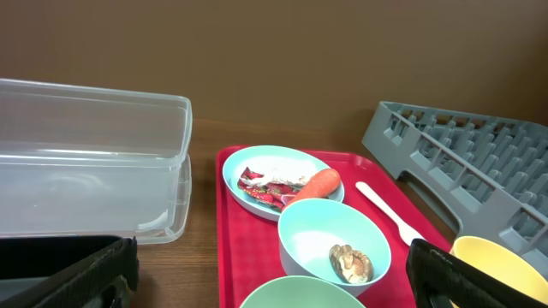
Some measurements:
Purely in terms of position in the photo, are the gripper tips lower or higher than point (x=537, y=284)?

higher

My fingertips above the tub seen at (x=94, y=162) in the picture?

no

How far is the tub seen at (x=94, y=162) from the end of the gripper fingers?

around 391 mm

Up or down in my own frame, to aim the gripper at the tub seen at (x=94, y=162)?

down

